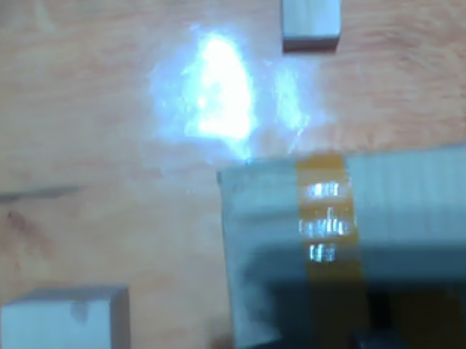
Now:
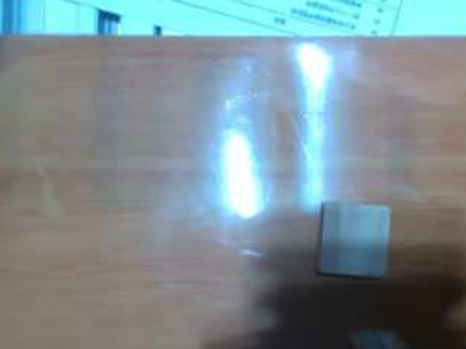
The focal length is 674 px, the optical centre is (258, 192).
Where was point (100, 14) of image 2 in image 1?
out of view
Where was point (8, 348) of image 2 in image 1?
[26, 153]
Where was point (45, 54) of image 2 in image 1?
out of view
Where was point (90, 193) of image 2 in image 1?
[78, 7]
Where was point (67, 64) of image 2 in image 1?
out of view
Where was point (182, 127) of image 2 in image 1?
out of view
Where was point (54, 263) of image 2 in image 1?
[56, 73]
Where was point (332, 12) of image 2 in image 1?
out of view
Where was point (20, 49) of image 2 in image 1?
out of view
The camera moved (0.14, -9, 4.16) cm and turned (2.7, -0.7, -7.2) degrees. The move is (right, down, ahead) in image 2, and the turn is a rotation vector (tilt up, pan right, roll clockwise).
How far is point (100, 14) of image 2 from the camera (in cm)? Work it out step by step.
In image 1: out of view, so can't triangulate
Depth ~ 32.0 cm
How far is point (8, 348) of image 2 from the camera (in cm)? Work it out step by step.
In image 1: (26, 153)
Lens distortion: small
With the camera's turn undone = (26, 153) rotated by (-2.7, 0.7, 7.2) degrees = (40, 157)
Parallax in y = 157 - 348 = -191 px
Pixels from centre = 157 - 192 = -35 px
Depth = (focal length * move down - pixels from centre * move ahead) / parallax = (674 * (-9) - (-35) * 4.16) / (-191) = (-6066 - (-145.6)) / (-191) = -5920.4 / (-191) = 31.0 cm
